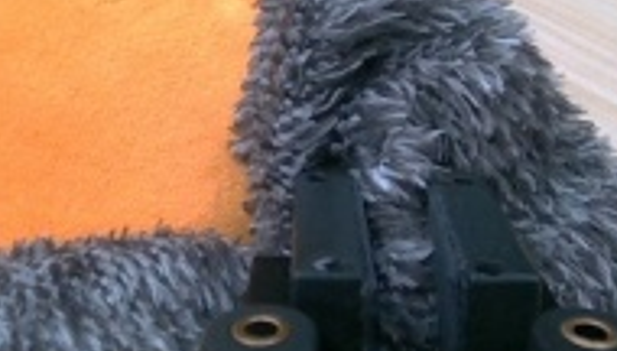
Does the camera see the shaggy grey fur at <472, 102> from a shorter distance than the spot at pixel <556, 50>?

yep

what depth is the spot at pixel <254, 151> at

3.9 inches

what is distance of the spot at pixel <608, 118> to the camera

9.0 inches

Which is the more distant of the spot at pixel <112, 118> and the spot at pixel <193, 251>?

the spot at pixel <112, 118>

